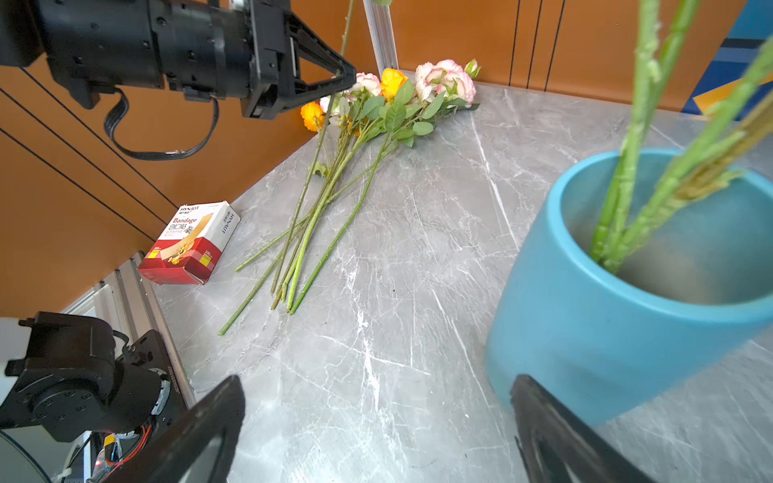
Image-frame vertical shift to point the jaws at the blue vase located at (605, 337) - Up.
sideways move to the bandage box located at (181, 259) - Left: 30.0 centimetres.
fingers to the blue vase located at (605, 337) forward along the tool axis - 1.0 centimetres.
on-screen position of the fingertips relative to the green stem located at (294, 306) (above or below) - Below.
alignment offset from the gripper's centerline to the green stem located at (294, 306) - Left: 10.9 centimetres, then down: 16.1 centimetres.
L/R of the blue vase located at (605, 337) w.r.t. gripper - Right.
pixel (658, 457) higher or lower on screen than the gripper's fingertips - Lower.
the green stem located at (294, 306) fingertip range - 29.9 centimetres.
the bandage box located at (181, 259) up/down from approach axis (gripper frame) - Down: 13.6 centimetres.
